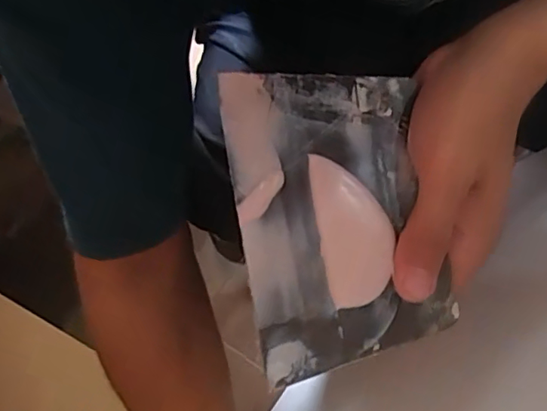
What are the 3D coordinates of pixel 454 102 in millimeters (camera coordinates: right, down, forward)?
(79, -45, 236)

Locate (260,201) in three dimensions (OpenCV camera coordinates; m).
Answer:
(-0.005, -0.002, 0.253)

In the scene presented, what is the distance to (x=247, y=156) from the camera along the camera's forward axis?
0.256 meters

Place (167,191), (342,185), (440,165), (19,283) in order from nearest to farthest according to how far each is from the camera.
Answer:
(440,165)
(342,185)
(167,191)
(19,283)

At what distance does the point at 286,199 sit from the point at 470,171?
8.2cm

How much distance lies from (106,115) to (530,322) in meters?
0.249

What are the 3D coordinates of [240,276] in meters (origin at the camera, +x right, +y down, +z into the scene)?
(-0.040, 0.092, 0.722)

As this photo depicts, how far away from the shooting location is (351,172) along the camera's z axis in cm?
25.8

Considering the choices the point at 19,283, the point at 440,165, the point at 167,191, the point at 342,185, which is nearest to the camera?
the point at 440,165

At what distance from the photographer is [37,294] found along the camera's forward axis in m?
0.746

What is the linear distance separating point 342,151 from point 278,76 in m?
0.045

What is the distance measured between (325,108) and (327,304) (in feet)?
0.298

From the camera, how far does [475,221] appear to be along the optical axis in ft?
0.790

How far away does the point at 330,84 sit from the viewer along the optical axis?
0.264 metres

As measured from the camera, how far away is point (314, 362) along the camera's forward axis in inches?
9.71

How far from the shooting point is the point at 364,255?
253 millimetres

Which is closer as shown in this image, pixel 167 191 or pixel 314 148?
pixel 314 148

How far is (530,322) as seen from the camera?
0.280 m

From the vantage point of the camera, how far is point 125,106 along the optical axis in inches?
12.31

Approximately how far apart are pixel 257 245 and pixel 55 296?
59.9cm

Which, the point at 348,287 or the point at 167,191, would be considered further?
the point at 167,191

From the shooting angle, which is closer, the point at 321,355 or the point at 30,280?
the point at 321,355

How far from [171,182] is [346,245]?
0.137 m
